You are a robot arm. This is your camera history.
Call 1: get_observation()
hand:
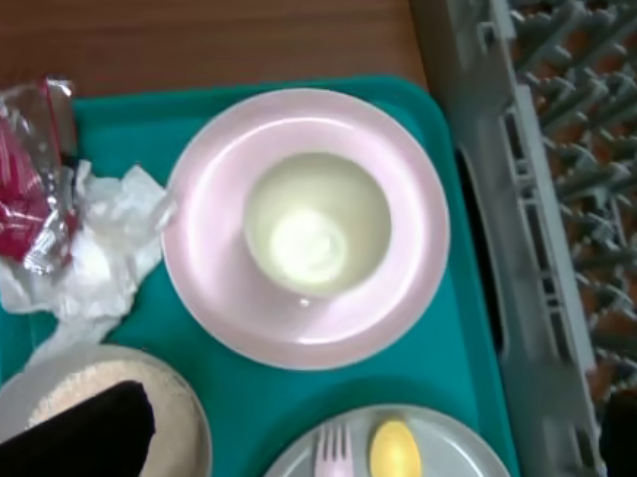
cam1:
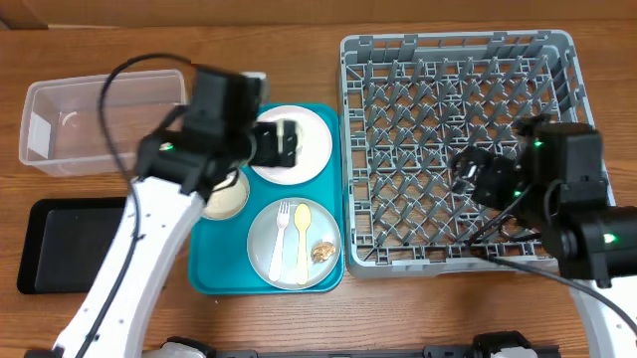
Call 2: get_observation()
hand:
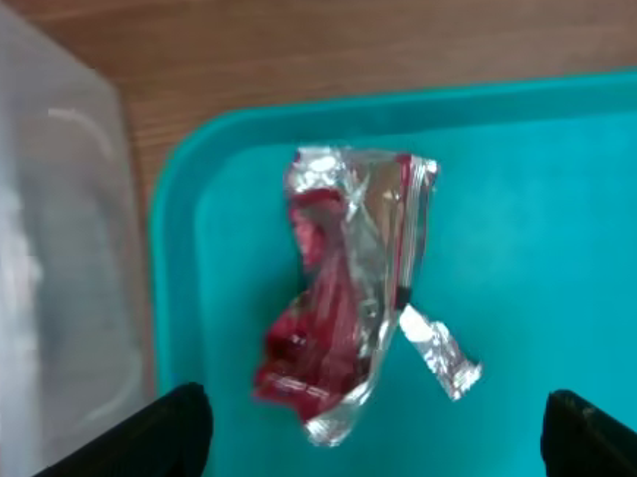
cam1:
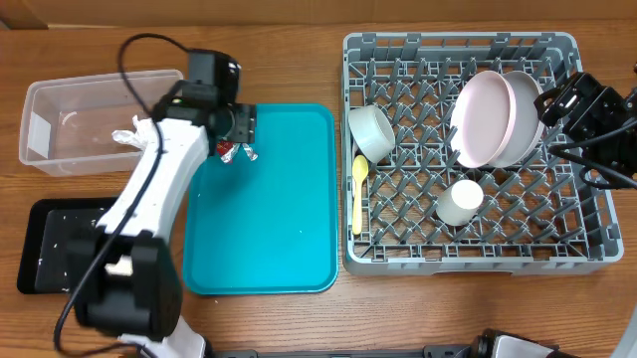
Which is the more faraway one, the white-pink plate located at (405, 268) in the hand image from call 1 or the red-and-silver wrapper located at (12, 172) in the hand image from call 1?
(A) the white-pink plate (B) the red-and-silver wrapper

(A) the white-pink plate

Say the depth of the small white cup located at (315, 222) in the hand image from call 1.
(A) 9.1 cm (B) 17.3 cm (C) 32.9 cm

(C) 32.9 cm

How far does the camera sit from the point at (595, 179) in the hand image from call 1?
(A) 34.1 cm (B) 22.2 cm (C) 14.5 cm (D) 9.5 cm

(A) 34.1 cm

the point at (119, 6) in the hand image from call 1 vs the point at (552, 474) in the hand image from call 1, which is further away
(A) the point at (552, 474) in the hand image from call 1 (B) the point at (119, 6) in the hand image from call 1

(B) the point at (119, 6) in the hand image from call 1

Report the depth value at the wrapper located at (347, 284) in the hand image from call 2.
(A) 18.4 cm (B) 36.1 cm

(A) 18.4 cm

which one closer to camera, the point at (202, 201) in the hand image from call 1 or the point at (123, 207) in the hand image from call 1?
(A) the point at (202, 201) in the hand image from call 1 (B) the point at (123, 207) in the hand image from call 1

(B) the point at (123, 207) in the hand image from call 1

